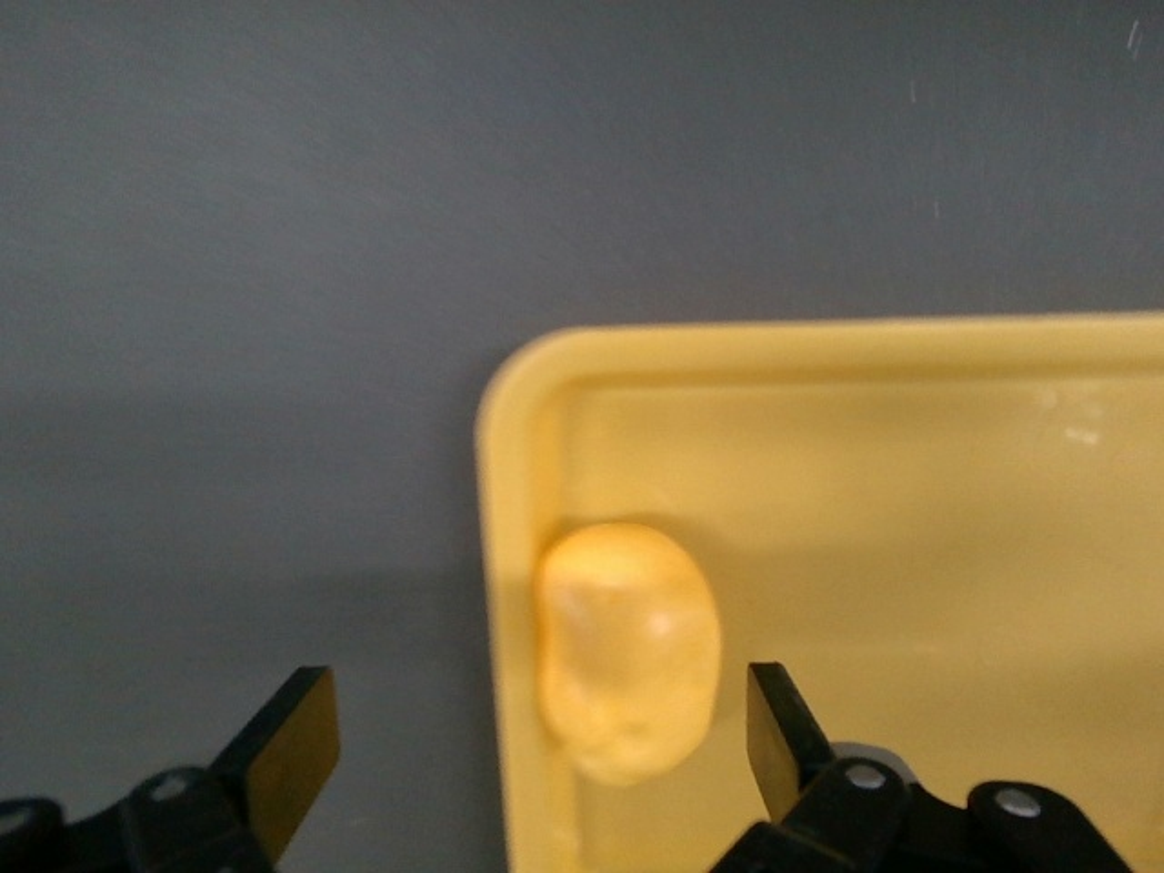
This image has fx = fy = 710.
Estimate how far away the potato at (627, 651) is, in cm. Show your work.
True size ≈ 8.5 cm
Edge pixels: (623, 525), (633, 783)
Apparent size = √((633 − 623)² + (783 − 525)²) = 258 px
Depth = focal length × true size / apparent size = 710 × 8.5 / 258 = 23.4 cm
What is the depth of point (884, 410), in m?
0.252
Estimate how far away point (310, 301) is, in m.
0.249
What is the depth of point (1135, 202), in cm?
23.8
